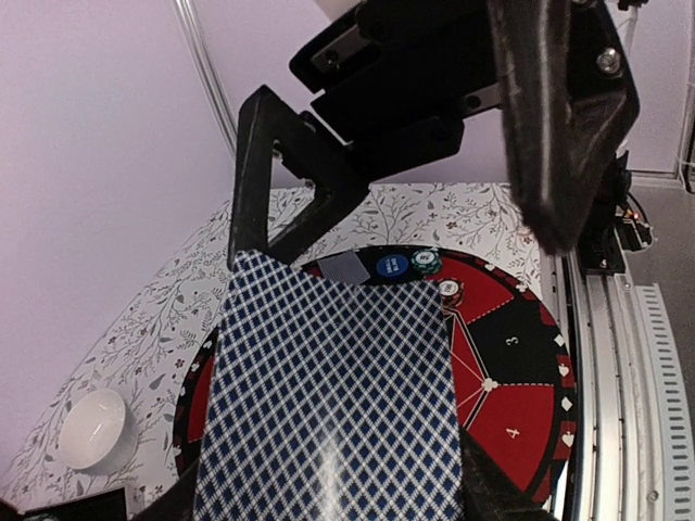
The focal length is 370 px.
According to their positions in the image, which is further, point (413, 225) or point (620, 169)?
point (413, 225)

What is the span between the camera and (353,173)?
0.527 ft

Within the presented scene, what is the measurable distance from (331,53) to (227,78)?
77.6 cm

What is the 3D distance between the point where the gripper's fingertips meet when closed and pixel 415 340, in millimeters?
35

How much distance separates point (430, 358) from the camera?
0.295 feet

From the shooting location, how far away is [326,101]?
146 millimetres

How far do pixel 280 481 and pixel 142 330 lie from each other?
2.005ft

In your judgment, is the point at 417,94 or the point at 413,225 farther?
the point at 413,225

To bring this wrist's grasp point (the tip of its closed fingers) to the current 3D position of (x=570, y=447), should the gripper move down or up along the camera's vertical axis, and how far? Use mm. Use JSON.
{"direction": "down", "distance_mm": 131}

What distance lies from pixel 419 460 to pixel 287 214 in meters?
0.707

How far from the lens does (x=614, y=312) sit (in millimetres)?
371

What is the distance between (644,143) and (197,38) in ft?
3.250

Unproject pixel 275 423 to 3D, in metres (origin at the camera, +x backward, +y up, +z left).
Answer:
(-0.074, -0.036, 0.015)

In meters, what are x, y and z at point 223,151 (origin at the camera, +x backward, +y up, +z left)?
(-0.869, 0.261, 0.304)

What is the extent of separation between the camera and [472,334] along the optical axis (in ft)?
1.349

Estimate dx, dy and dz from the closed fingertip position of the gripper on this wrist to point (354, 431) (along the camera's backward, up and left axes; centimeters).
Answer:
(1.9, 1.3, -0.2)

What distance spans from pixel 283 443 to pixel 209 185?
85.1cm

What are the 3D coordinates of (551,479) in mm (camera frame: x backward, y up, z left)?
(-257, -202, -187)

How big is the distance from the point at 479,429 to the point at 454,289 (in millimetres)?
186

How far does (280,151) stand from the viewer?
0.142m

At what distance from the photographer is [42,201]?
1.531 ft

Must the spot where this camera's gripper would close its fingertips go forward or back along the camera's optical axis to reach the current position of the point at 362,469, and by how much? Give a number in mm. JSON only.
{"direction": "back", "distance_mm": 25}

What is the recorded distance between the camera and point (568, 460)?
0.892ft

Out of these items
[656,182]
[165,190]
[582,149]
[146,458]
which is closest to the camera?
[582,149]

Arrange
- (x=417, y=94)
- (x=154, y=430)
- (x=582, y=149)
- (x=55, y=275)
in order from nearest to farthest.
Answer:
(x=582, y=149), (x=417, y=94), (x=154, y=430), (x=55, y=275)

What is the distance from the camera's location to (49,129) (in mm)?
459

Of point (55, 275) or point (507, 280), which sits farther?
point (55, 275)
